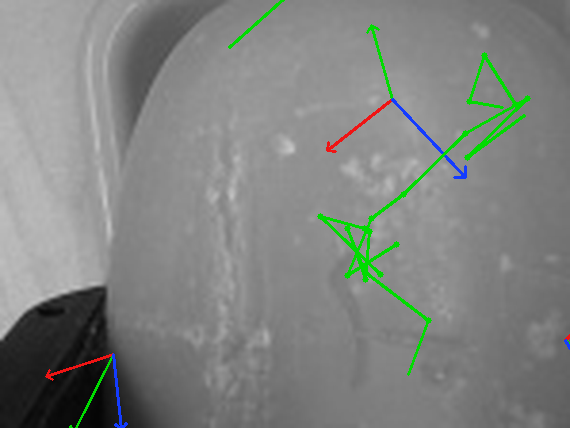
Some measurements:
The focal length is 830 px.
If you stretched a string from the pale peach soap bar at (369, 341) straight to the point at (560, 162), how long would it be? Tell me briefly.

About 2.4 cm apart.

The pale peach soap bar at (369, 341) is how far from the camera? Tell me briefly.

The pale peach soap bar at (369, 341) sits about 6.8 cm away.

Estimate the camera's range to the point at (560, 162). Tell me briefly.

7.5 cm, roughly.

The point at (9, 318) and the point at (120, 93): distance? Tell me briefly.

roughly 5.5 cm

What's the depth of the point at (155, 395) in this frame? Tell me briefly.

The camera is 7.4 cm from the point at (155, 395).

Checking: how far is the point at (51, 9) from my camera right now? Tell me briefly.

It's 16.7 cm away.

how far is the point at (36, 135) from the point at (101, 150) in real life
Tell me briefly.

About 4.1 cm, straight-line.

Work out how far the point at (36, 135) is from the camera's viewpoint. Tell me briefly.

It's roughly 16.4 cm from the lens.

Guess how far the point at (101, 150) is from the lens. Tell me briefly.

Somewhere near 12.9 cm.

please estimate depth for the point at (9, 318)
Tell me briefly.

It's roughly 15.9 cm from the lens.

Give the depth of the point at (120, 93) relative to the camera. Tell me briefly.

Estimated at 13.0 cm.

